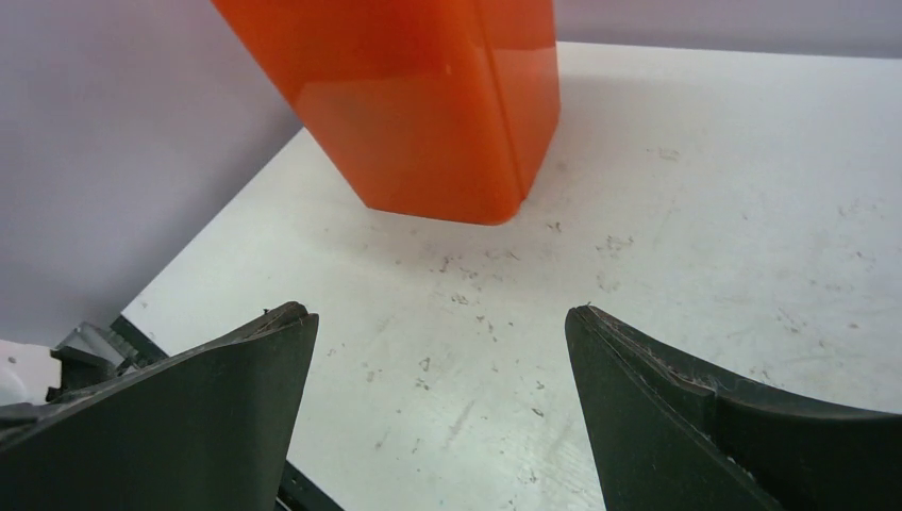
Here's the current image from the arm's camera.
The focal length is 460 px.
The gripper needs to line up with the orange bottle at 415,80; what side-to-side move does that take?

Left by 2.4 cm.

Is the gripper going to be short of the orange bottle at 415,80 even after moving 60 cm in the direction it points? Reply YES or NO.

NO.

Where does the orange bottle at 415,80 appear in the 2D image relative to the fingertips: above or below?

Above.

